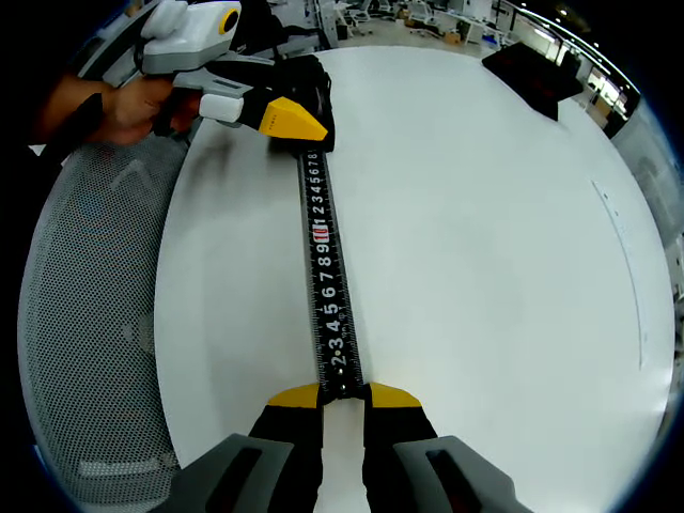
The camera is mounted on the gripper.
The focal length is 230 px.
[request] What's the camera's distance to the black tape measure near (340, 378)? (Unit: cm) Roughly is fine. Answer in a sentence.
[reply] The distance from the camera to the black tape measure near (340, 378) is 10 cm.
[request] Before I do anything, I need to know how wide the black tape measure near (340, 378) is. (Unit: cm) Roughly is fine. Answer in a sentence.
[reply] For the black tape measure near (340, 378), the width is 2 cm.
